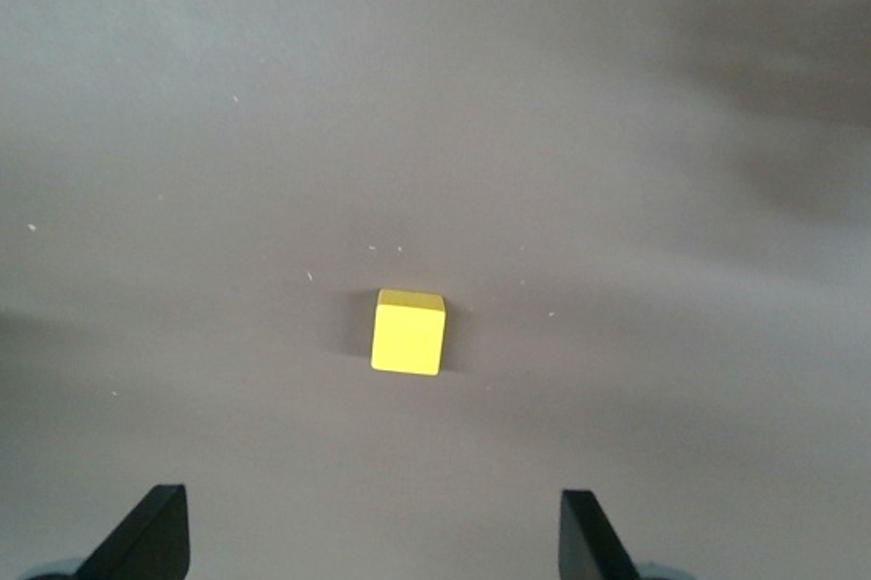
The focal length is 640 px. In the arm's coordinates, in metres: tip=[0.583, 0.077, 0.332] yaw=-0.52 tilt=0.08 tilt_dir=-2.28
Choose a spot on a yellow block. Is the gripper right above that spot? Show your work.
Yellow block: at (409, 317)
Spot straight below the gripper: (410, 267)
Gap right in the image ≈ -0.001 m
Gap up in the image ≈ -0.027 m
Image right, in the arm's axes = (cos(yaw), sin(yaw)) = (cos(-0.52), sin(-0.52)) = (0.868, -0.497)
Image up, in the arm's axes = (-sin(yaw), cos(yaw)) = (0.497, 0.868)
Move = gap right × image right + gap up × image up = -0.001 × (0.868, -0.497) + (-0.027) × (0.497, 0.868) = (-0.014, -0.023) m
Target = tip + move = (0.583, 0.077) + (-0.014, -0.023) = (0.569, 0.054) m
Length of the move = √((-0.014)² + (-0.023)²) = 0.027 m
Lined up (within 0.02 m)? 0.027 ≥ 0.02, so no
